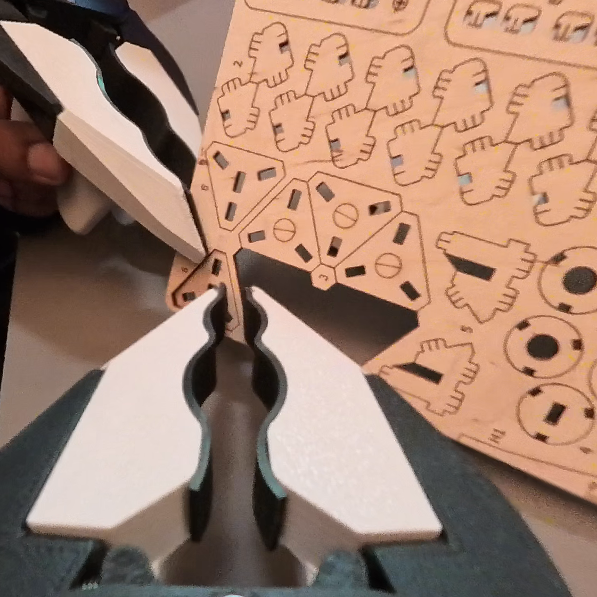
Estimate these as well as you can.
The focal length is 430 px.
- depth order the spot at pixel (507, 321) vs the spot at pixel (160, 166) - farther: the spot at pixel (160, 166)
- the spot at pixel (417, 125) depth from viewpoint: 0.115 metres
- distance from camera to the spot at pixel (401, 566): 0.060 metres
